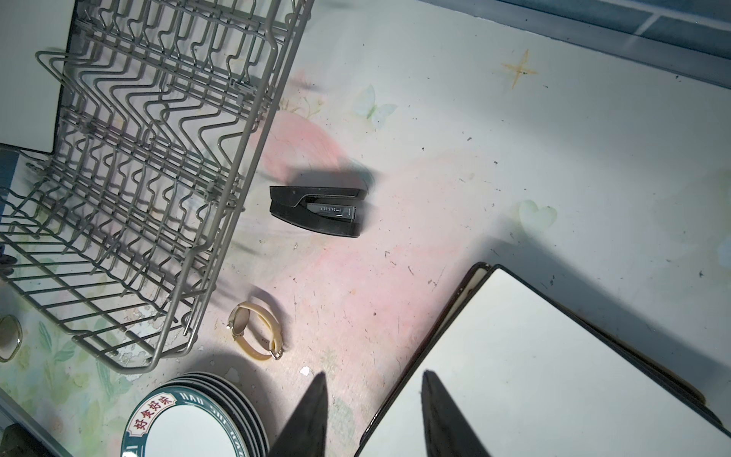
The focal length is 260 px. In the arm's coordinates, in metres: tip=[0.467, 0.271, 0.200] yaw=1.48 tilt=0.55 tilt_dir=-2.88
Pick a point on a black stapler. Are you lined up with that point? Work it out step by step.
Black stapler: pixel (321, 210)
Where the gripper would land: (405, 296)
Error right in the picture ≈ -0.087 m
Error up in the picture ≈ 0.083 m
Picture right, in the arm's axes = (cos(yaw), sin(yaw)) = (cos(1.48), sin(1.48)) = (0.091, 0.996)
Picture up, in the arm's axes = (-sin(yaw), cos(yaw)) = (-0.996, 0.091)
Move = error right × picture right + error up × picture up = -0.087 × (0.091, 0.996) + 0.083 × (-0.996, 0.091) = (-0.091, -0.079) m
Target = tip + move = (0.467, 0.271) + (-0.091, -0.079) = (0.376, 0.192) m
Distance to move = √((-0.091)² + (-0.079)²) = 0.121 m
Lined up (within 0.02 m)? 0.121 ≥ 0.02, so no
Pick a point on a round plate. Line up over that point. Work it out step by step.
Round plate: pixel (176, 413)
Where the gripper would land: (405, 296)
Error right in the picture ≈ -0.266 m
Error up in the picture ≈ -0.135 m
Picture right, in the arm's axes = (cos(yaw), sin(yaw)) = (cos(1.48), sin(1.48)) = (0.091, 0.996)
Picture up, in the arm's axes = (-sin(yaw), cos(yaw)) = (-0.996, 0.091)
Move = error right × picture right + error up × picture up = -0.266 × (0.091, 0.996) + (-0.135) × (-0.996, 0.091) = (0.110, -0.277) m
Target = tip + move = (0.467, 0.271) + (0.110, -0.277) = (0.577, -0.006) m
Distance to move = √(0.110² + (-0.277)²) = 0.298 m
Lined up before the move (within 0.02 m)? 0.298 ≥ 0.02, so no
